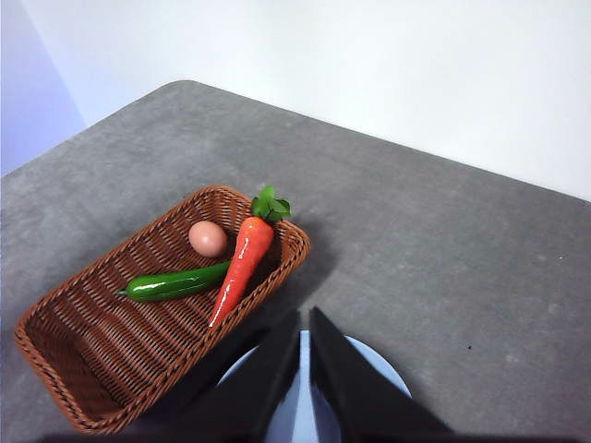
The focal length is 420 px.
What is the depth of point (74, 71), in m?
1.278
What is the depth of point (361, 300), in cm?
49.4
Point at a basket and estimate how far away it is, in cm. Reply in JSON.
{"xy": [82, 355], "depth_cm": 46.4}
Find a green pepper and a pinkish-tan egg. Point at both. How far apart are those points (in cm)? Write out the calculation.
Green pepper: at (176, 283), depth ≈ 48.6 cm
Pinkish-tan egg: at (207, 239), depth ≈ 52.7 cm
Gap in the image plane ≈ 5.6 cm
Depth gap = 52.7 − 48.6 = 4.1 cm
Total distance = √(gap in the image plane² + depth gap²) = √(5.6² + 4.1²) = 6.9 cm
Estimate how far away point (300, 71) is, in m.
0.753
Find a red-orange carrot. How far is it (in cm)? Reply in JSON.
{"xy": [242, 264], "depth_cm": 47.1}
